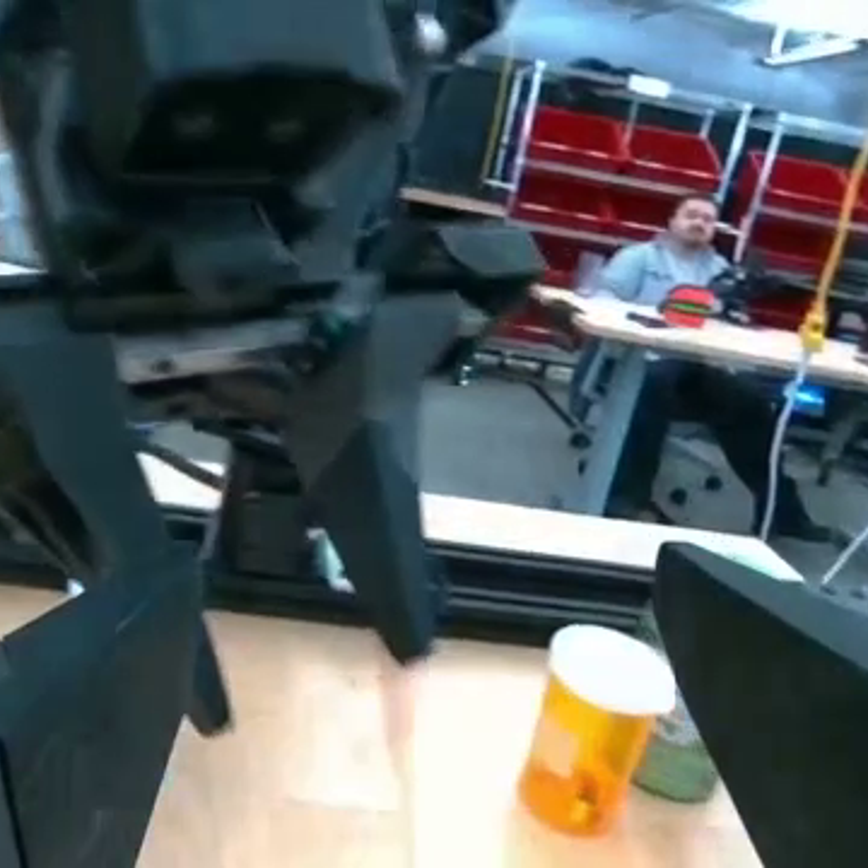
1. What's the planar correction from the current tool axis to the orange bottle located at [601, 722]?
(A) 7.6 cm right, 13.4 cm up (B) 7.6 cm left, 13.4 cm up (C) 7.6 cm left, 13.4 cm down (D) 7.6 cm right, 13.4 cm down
(D) 7.6 cm right, 13.4 cm down
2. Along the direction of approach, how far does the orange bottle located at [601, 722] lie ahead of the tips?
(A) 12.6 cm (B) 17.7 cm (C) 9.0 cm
(A) 12.6 cm
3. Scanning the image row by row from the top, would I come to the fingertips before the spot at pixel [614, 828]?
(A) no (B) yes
(B) yes
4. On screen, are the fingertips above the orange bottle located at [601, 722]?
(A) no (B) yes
(B) yes
